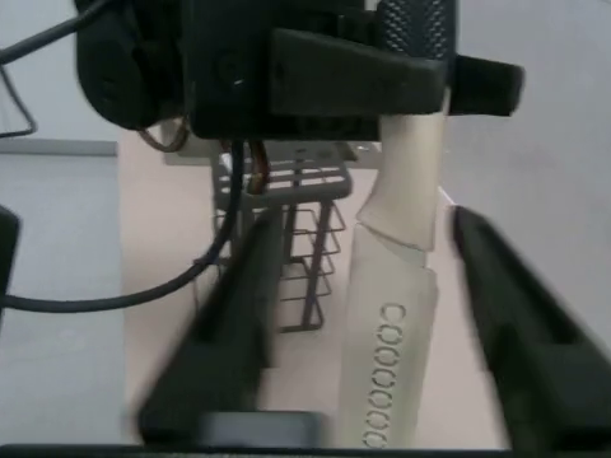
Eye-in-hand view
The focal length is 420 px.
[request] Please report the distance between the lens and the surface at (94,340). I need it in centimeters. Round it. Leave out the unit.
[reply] 133
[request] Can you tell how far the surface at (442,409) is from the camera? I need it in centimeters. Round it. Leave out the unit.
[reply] 49
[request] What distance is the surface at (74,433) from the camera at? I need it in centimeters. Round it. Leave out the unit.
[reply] 113
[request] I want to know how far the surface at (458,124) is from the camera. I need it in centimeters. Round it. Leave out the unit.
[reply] 80
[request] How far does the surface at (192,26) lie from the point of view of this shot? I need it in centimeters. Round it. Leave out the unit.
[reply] 16
